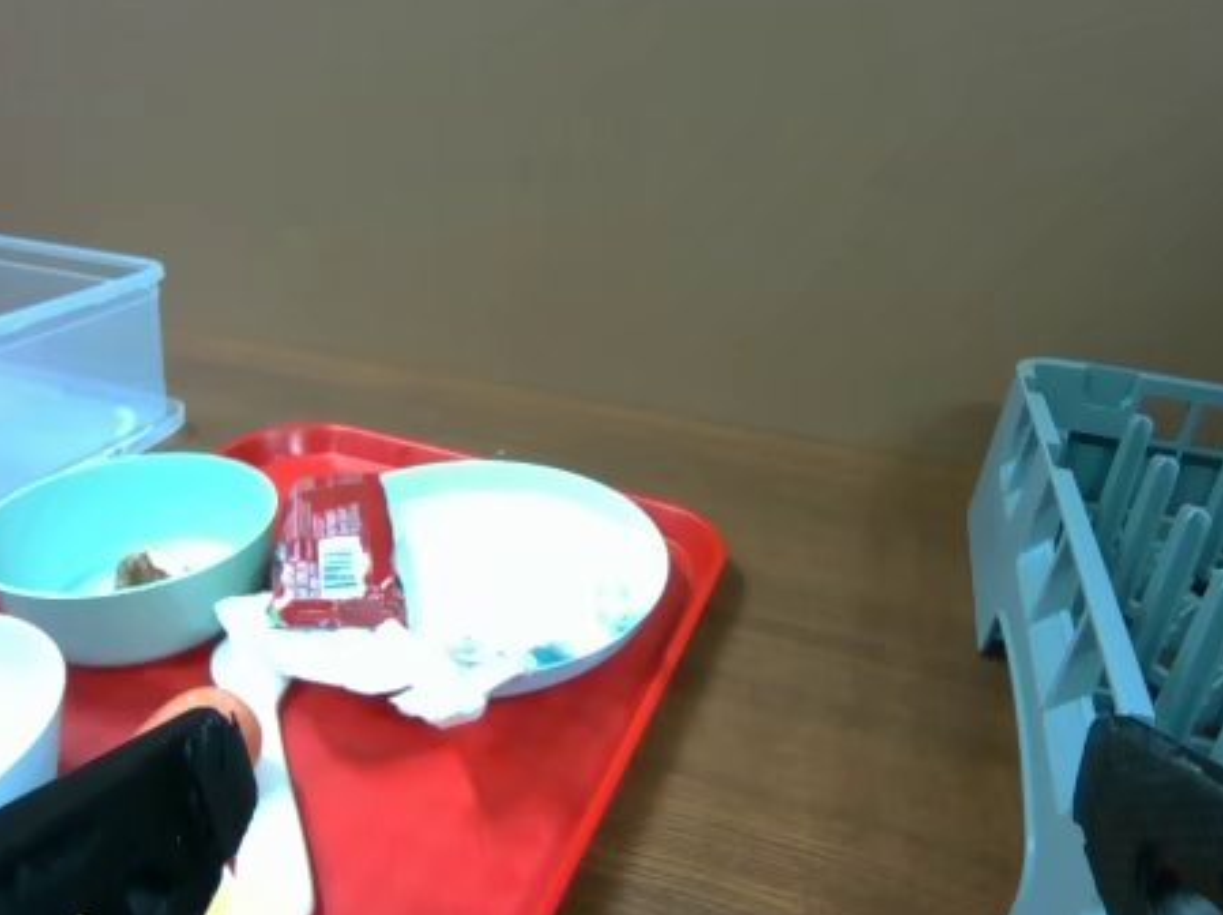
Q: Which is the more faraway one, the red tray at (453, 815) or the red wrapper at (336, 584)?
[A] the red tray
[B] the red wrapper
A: B
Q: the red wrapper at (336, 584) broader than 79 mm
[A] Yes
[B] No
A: B
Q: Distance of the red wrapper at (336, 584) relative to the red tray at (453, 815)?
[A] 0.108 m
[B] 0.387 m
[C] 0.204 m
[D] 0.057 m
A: A
